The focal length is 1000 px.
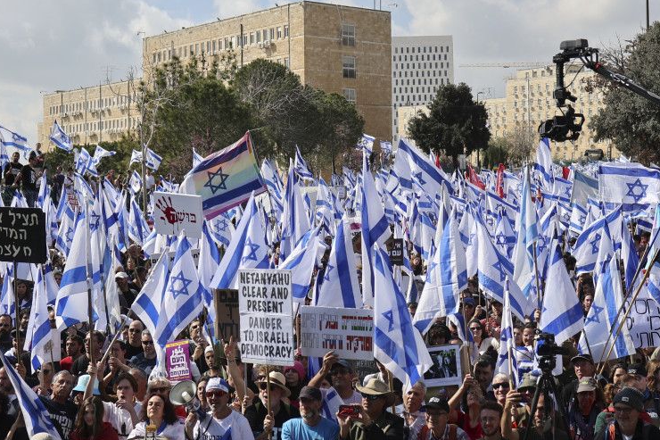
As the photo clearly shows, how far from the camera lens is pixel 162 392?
26.8 ft

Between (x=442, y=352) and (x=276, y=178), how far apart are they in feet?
59.9

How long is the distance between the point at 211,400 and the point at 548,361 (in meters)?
2.72

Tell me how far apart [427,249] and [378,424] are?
11.2 meters

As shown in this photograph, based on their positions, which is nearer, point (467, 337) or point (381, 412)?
point (381, 412)

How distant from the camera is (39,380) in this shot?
441 inches

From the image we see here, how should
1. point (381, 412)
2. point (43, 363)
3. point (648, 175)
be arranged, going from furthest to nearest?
point (648, 175)
point (43, 363)
point (381, 412)

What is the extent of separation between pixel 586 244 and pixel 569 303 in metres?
4.74

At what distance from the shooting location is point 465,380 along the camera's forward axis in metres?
8.89

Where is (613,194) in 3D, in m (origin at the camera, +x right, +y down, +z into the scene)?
(4.96, -0.45, 17.40)

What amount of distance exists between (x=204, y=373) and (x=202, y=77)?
4850 centimetres

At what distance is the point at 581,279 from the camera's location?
15998 millimetres

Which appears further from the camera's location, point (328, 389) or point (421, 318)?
point (421, 318)

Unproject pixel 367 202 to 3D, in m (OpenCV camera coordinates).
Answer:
(0.58, -0.27, 15.31)

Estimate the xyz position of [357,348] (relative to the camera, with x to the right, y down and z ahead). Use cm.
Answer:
(25, 118, 928)

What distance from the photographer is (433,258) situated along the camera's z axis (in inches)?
522

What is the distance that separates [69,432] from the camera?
28.2 ft

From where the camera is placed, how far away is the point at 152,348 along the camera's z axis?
482 inches

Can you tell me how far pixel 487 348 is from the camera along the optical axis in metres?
12.4

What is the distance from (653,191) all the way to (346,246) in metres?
8.33

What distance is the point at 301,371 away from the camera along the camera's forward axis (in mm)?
9891

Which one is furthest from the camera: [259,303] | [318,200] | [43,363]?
[318,200]

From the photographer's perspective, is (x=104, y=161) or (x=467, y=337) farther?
(x=104, y=161)
